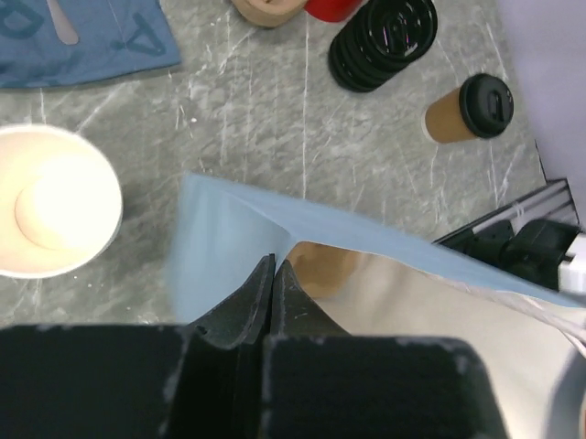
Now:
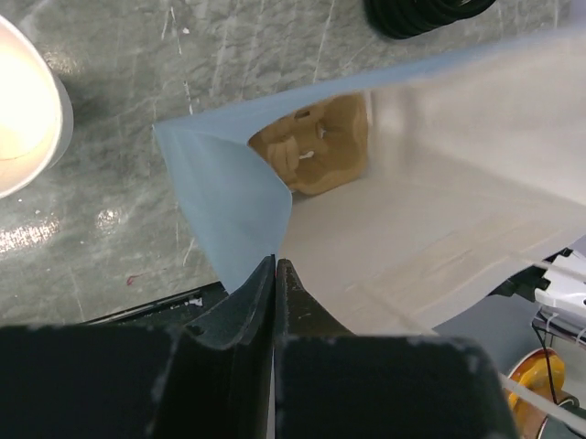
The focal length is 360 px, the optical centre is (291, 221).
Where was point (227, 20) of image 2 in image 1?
[224, 106]
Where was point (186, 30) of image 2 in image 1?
[194, 119]
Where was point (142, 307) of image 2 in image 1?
hidden
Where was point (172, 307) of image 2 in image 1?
hidden
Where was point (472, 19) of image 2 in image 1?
[425, 67]
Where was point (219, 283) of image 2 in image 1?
hidden
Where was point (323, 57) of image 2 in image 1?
[308, 119]
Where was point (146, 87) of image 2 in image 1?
[169, 167]
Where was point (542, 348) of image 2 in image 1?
out of view
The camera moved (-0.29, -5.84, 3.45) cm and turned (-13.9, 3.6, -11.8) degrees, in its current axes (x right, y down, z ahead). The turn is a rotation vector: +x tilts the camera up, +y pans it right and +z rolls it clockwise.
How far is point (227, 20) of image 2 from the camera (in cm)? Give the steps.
Match in image 1: (224, 106)
Lens distortion: small
Without the rotation = (224, 106) rotated by (13.9, -3.6, 11.8) degrees = (229, -18)
Shift in y = -18 - 20 = -38 px
Pixels from centre = -18 - 221 = -239 px
Depth = (focal length * move down - pixels from centre * move ahead) / shift = (360 * (-5.84) - (-239) * 3.45) / (-38) = (-2102.4 - (-824.55)) / (-38) = -1277.85 / (-38) = 33.6 cm
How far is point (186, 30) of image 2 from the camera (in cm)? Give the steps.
Match in image 1: (194, 119)
Lens distortion: small
Without the rotation = (194, 119) rotated by (13.9, -3.6, 11.8) degrees = (192, -11)
Shift in y = -11 - 30 = -41 px
Pixels from centre = -11 - 221 = -232 px
Depth = (focal length * move down - pixels from centre * move ahead) / shift = (360 * (-5.84) - (-232) * 3.45) / (-41) = (-2102.4 - (-800.4)) / (-41) = -1302 / (-41) = 31.8 cm
